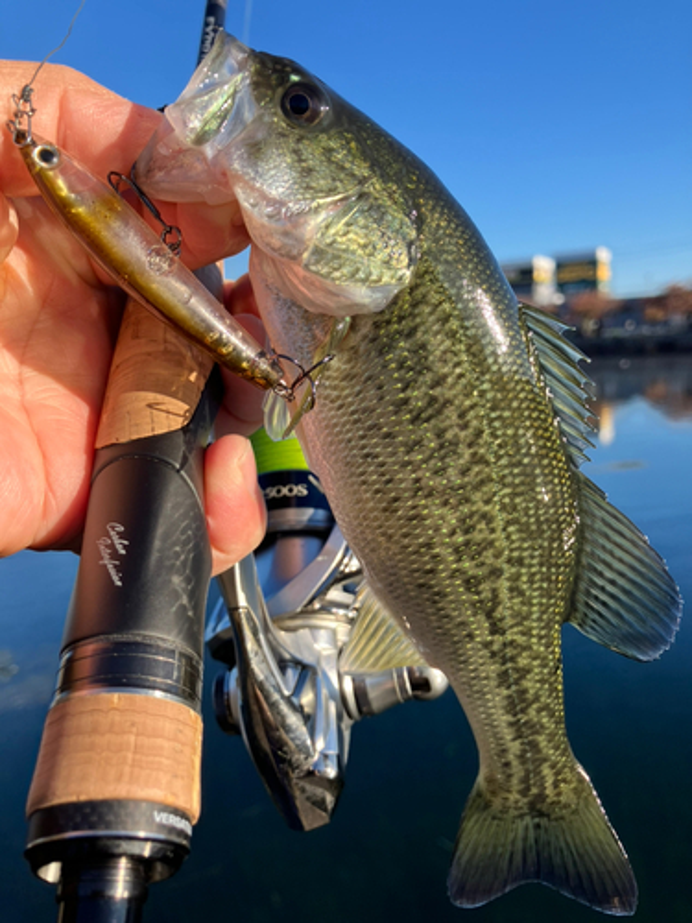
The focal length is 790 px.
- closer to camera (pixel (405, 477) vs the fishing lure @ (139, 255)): fishing lure @ (139, 255)
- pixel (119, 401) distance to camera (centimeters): 17.1
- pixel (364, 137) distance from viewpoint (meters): 0.181
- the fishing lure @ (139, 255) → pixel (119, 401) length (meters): 0.036
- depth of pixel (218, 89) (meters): 0.164
